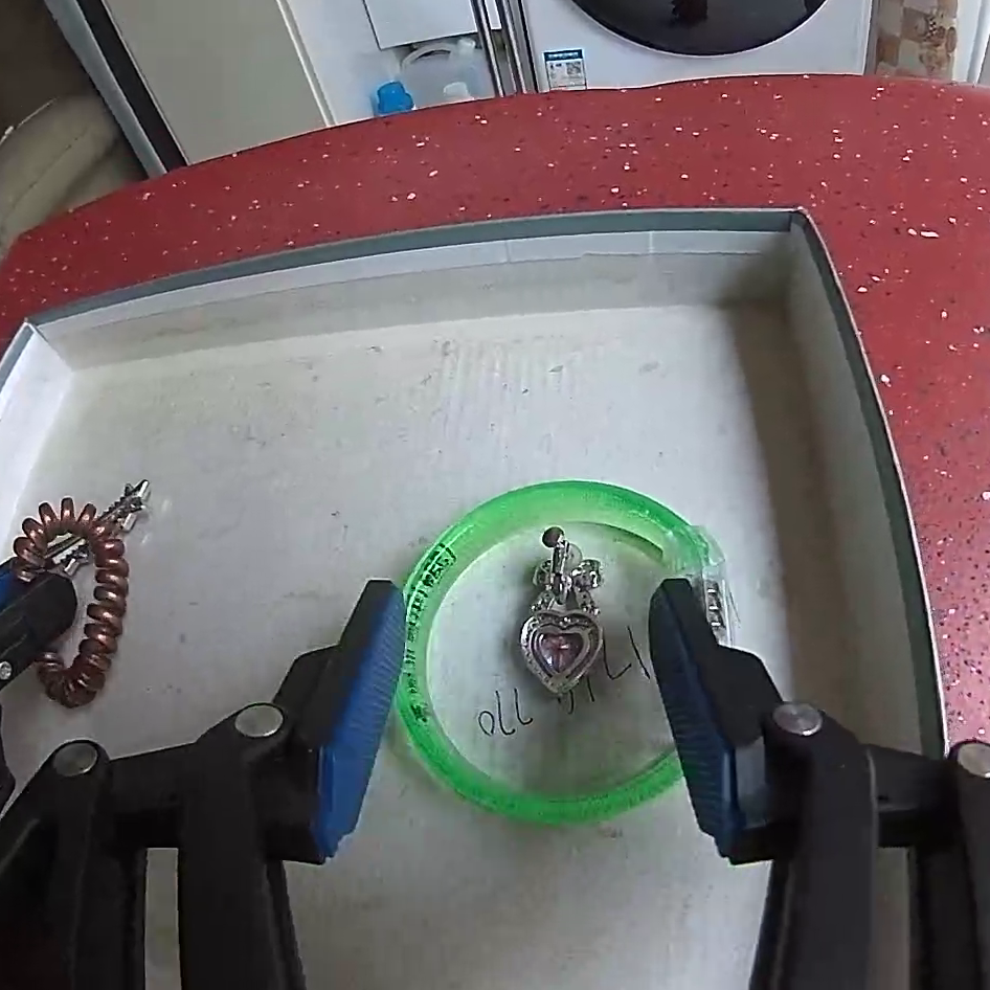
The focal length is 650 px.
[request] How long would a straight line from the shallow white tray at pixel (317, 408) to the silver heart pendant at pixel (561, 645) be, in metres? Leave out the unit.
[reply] 0.106
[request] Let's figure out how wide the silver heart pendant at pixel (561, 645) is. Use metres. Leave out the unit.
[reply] 0.018
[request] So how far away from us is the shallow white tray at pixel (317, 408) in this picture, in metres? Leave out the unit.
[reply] 0.192
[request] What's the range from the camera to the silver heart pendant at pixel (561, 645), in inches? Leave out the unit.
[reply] 5.4
